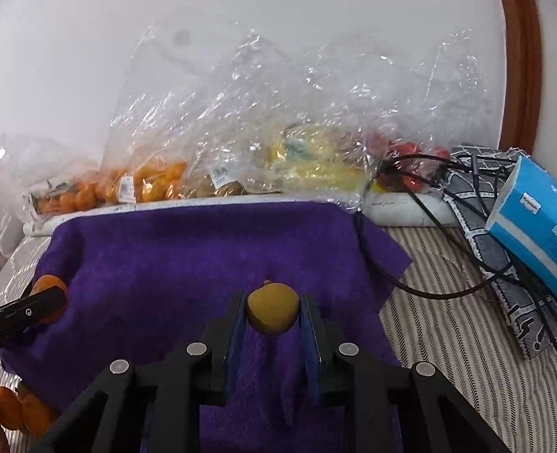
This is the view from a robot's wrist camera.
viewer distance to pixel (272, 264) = 0.21 m.
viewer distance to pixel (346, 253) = 0.17 m.
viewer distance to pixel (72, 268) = 0.22 m.
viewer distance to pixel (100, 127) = 0.35 m.
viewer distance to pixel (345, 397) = 0.06 m.
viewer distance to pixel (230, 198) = 0.24 m.
